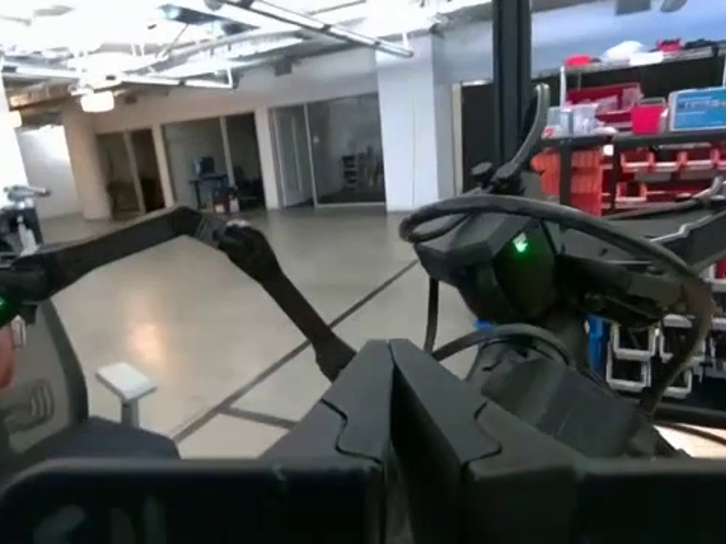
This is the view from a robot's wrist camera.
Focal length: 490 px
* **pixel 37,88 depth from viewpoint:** 5.28 m
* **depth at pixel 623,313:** 0.29 m
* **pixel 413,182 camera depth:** 5.90 m
